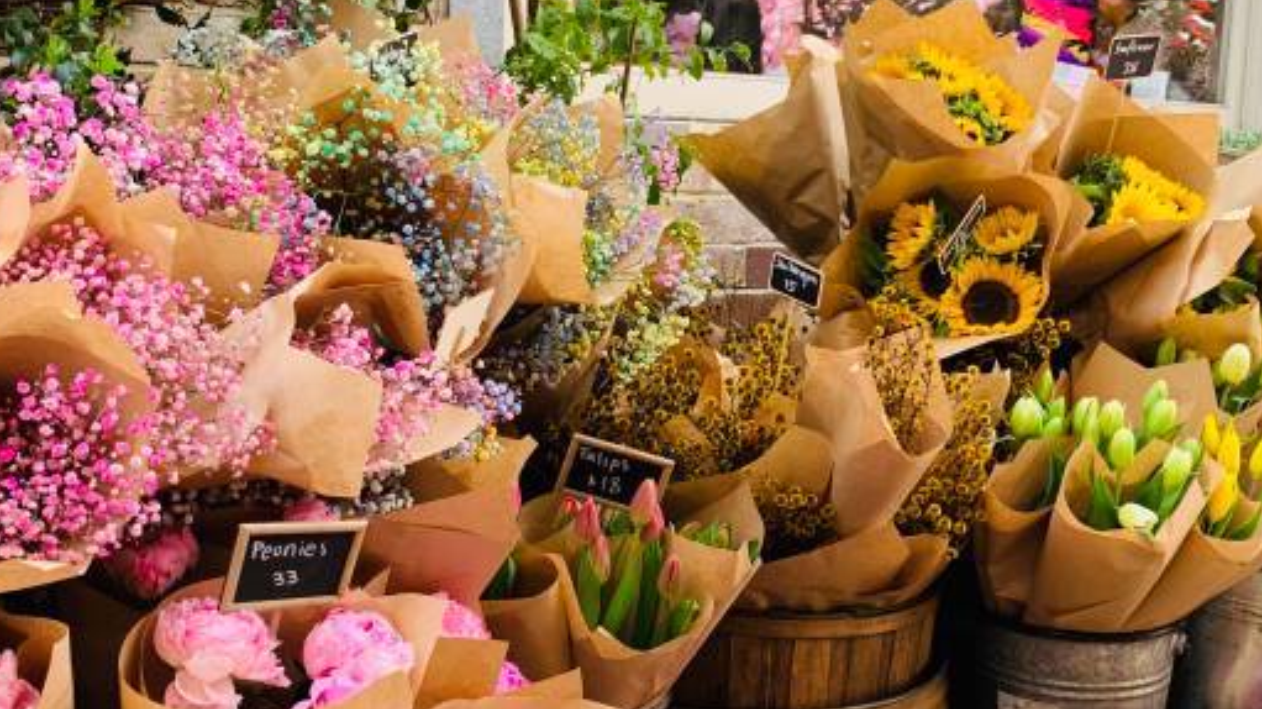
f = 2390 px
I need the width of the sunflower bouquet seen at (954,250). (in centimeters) About 31.3 cm
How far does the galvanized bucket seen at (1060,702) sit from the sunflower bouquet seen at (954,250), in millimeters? About 582 mm
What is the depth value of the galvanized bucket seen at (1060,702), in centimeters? About 269.7 cm
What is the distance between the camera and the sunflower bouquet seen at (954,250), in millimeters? About 2939 mm
